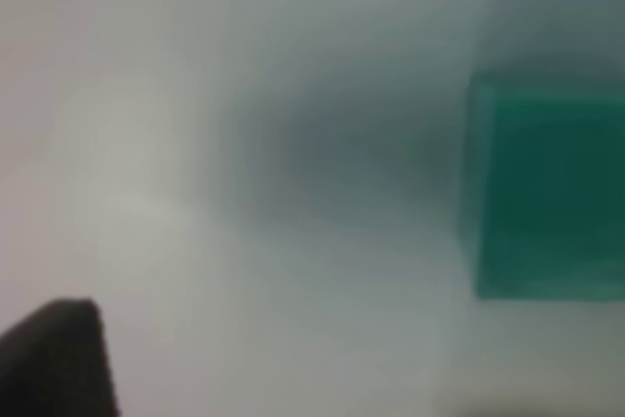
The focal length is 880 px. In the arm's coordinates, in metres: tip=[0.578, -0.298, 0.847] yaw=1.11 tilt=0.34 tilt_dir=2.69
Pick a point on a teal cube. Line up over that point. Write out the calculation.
Teal cube: pixel (578, 189)
Spot straight below the gripper: (425, 223)
Error right in the image ≈ 0.027 m
Error up in the image ≈ 0.013 m
Image right, in the arm's axes = (cos(yaw), sin(yaw)) = (cos(1.11), sin(1.11)) = (0.445, 0.896)
Image up, in the arm's axes = (-sin(yaw), cos(yaw)) = (-0.896, 0.445)
Move = error right × image right + error up × image up = 0.027 × (0.445, 0.896) + 0.013 × (-0.896, 0.445) = (0.000, 0.030) m
Goal = tip + move = (0.578, -0.298) + (0.000, 0.030) = (0.578, -0.268) m
Length of the move = √(0.000² + 0.030²) = 0.030 m
Lined up before the move (within 0.02 m)? 0.030 ≥ 0.02, so no
